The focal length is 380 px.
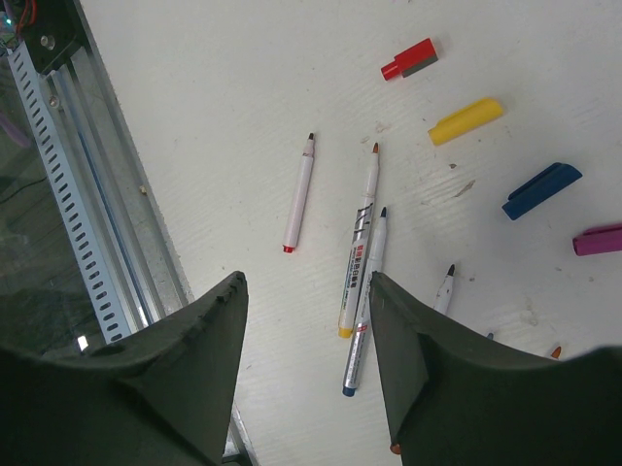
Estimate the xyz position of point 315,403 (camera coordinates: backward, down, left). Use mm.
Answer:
(-286, 127, -2)

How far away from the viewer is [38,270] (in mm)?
414

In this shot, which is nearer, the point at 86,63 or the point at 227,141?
the point at 227,141

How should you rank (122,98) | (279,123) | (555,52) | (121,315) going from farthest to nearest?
(121,315), (122,98), (279,123), (555,52)

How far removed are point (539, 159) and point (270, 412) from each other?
263 mm

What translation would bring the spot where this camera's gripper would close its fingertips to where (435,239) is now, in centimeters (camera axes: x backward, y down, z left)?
(-9.5, -1.5, -8.1)

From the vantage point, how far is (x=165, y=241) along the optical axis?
1.107 feet

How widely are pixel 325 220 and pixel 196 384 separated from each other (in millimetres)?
199

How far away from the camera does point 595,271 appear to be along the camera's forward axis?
21.2 centimetres

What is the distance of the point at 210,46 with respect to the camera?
302 mm

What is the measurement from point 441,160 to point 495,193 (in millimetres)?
38

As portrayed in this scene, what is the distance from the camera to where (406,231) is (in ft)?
0.824

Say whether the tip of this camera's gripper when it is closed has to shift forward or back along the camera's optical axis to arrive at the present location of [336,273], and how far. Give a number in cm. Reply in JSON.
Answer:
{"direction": "forward", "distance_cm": 12.3}

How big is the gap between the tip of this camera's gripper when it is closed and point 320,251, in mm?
128

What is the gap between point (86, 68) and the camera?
36.3 centimetres

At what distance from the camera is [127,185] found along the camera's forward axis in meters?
0.353

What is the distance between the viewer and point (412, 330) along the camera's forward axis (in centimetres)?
8.9

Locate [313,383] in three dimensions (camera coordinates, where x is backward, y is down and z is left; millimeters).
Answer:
(-286, 112, -1)

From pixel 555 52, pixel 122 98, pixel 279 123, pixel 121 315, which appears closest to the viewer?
pixel 555 52

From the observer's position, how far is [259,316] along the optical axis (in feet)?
0.985

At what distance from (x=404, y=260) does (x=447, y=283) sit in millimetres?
31

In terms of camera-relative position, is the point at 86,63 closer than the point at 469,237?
No

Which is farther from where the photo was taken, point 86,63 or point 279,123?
point 86,63

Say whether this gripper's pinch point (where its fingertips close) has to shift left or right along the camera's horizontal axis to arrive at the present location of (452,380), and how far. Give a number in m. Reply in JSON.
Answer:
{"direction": "right", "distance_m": 0.025}

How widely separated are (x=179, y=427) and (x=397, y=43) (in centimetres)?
25.1

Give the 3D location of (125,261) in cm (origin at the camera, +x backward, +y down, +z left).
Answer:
(-35.9, 2.5, 17.8)

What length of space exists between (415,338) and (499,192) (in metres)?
0.176
